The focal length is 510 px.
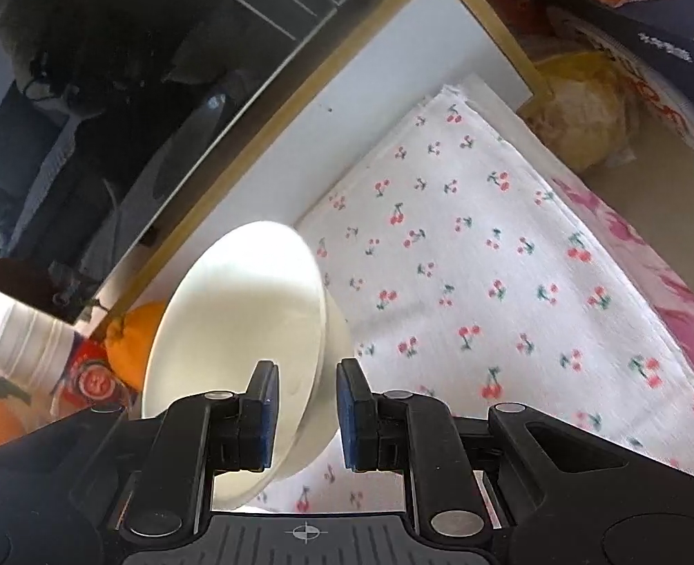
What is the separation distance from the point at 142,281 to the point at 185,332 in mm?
319

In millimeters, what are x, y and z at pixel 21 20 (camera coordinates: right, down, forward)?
(-209, -168, 253)

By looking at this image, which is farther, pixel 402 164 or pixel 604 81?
pixel 604 81

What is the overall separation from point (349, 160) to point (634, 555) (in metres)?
0.426

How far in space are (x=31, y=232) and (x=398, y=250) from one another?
294mm

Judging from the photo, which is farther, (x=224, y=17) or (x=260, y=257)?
(x=224, y=17)

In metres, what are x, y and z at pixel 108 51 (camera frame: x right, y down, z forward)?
(-0.157, -0.152, 0.291)

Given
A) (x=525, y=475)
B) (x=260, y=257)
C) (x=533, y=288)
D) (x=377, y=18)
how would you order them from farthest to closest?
(x=377, y=18) > (x=533, y=288) > (x=260, y=257) > (x=525, y=475)

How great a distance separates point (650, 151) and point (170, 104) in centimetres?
55.9

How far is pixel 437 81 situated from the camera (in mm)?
418

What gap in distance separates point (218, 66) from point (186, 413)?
29.9 centimetres

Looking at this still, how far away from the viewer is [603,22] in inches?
17.40

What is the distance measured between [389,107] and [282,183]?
0.382 feet

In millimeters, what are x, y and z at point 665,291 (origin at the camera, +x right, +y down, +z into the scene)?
(162, 7, 226)

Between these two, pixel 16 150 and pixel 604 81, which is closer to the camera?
pixel 16 150

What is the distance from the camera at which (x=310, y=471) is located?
0.335m

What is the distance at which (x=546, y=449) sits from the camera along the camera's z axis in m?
0.080

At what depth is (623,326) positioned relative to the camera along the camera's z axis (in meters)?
0.227

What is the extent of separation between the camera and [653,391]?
204 mm

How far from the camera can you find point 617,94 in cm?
52.8

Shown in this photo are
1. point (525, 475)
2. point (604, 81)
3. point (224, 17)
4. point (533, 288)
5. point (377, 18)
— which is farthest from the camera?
point (604, 81)

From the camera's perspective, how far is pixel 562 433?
3.15 inches

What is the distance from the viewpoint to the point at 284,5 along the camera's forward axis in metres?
0.302
